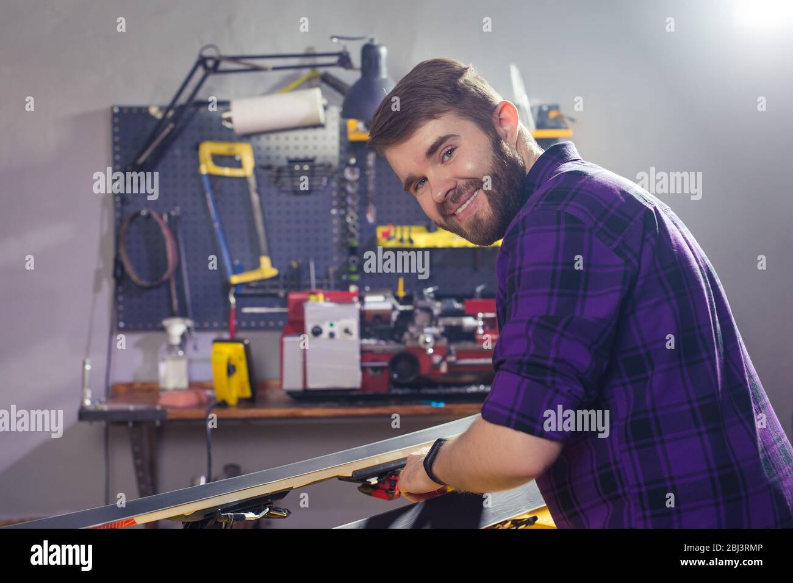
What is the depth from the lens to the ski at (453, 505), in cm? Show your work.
Opposite edges: (335, 527), (543, 501)
True span across the view ≈ 36.9 cm
Apparent span = sqrt((543 - 335)^2 + (527 - 501)^2) = 210 px
Focal length ≈ 650 px
Depth = focal length * true span / apparent span = 650 * 36.9 / 210 = 114.2 cm
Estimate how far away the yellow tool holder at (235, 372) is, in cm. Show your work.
Opposite edges: (227, 338), (234, 406)
True span across the view ≈ 27.7 cm
Apparent span = sqrt((234 - 227)^2 + (406 - 338)^2) = 68 px
Depth = focal length * true span / apparent span = 650 * 27.7 / 68 = 264.8 cm
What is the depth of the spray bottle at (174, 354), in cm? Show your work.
Opposite edges: (176, 316), (172, 390)
True span across the view ≈ 33.2 cm
Apparent span = sqrt((176 - 172)^2 + (390 - 316)^2) = 74 px
Depth = focal length * true span / apparent span = 650 * 33.2 / 74 = 291.6 cm
